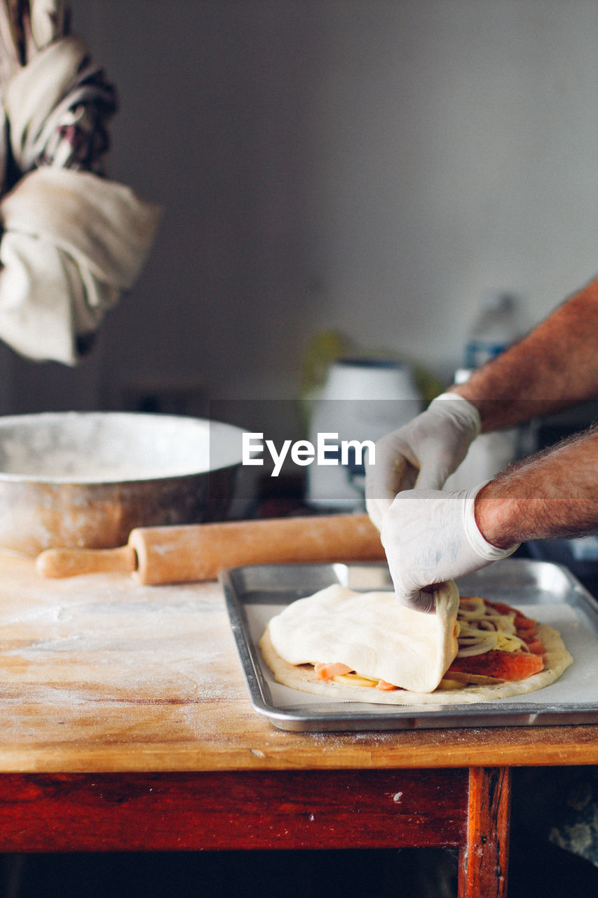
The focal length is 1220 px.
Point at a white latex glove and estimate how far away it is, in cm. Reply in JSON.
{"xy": [421, 452], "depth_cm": 115.4}
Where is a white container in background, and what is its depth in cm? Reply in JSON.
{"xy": [357, 419], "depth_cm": 162.3}
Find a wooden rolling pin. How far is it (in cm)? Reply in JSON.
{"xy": [223, 547], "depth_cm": 119.7}
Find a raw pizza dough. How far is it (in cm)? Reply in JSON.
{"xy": [386, 647], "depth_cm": 102.2}
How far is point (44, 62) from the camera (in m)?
1.330
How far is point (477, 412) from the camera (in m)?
1.223
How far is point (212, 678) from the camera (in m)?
1.017
